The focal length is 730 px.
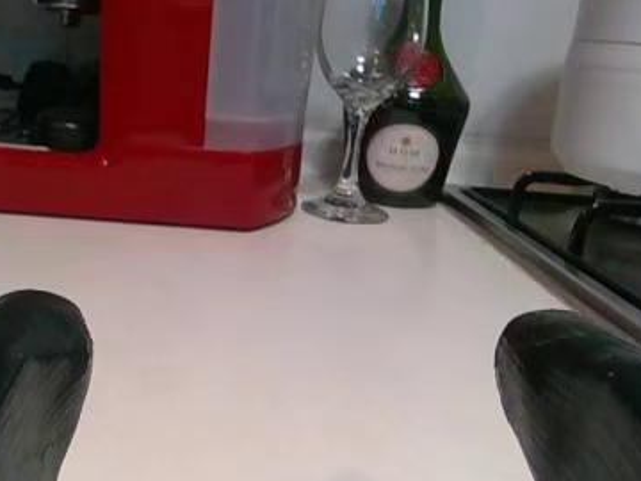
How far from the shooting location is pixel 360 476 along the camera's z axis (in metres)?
0.22

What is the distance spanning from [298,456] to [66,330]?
144 millimetres

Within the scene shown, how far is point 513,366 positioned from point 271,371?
0.605 ft

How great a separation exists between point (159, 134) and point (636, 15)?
0.31 m

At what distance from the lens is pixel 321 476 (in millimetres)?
214

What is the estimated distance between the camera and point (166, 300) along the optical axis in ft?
1.10

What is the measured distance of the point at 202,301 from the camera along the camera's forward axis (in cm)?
33.9

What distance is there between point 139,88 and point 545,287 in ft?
0.87

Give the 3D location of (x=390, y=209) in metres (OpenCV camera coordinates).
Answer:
(0.054, -0.024, 0.584)

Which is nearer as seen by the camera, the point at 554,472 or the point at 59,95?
the point at 554,472

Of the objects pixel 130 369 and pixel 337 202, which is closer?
pixel 130 369

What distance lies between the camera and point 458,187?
642 mm

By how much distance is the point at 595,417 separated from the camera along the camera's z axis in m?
0.08

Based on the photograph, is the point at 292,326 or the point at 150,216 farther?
the point at 150,216

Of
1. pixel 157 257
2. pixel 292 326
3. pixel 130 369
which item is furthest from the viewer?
pixel 157 257

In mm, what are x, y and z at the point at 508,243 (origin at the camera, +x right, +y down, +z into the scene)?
(126, 2, 509)

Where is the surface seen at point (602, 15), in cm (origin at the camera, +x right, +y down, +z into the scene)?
(18.8, -15.1, 51.2)

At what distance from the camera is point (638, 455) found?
0.237 ft

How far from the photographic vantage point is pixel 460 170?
714 millimetres

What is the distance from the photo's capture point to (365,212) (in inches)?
21.25

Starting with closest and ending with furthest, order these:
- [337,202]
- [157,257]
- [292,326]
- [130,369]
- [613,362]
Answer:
[613,362] < [130,369] < [292,326] < [157,257] < [337,202]

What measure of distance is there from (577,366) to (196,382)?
192 mm

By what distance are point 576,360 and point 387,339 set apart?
23.9 cm
